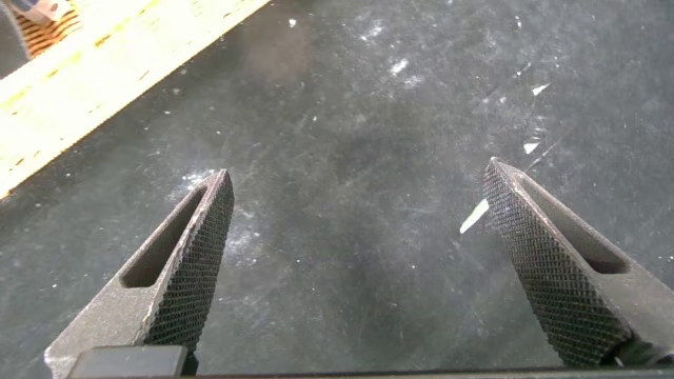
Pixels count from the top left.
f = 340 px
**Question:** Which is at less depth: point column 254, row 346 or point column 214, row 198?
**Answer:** Point column 214, row 198.

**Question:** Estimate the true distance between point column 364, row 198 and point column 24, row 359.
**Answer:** Roughly 24.2 cm in a straight line.

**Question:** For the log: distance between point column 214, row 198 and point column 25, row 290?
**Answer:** They're about 22.1 cm apart.

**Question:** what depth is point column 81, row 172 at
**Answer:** Roughly 24.2 cm from the viewpoint.

